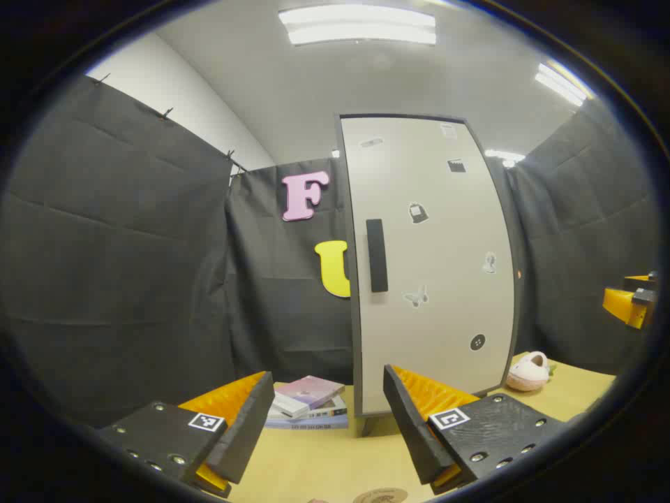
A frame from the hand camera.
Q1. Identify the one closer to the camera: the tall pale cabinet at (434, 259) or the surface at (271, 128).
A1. The tall pale cabinet at (434, 259) is the nearer one.

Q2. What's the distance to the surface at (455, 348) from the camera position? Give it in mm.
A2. 359 millimeters.

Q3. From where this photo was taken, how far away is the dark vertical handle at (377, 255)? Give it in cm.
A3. I'd say 35.1 centimeters.

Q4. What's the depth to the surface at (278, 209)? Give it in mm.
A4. The depth is 1156 millimeters.

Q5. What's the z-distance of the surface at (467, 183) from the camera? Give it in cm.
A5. The camera is 42.8 centimeters from the surface at (467, 183).

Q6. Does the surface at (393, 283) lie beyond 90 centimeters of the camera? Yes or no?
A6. no

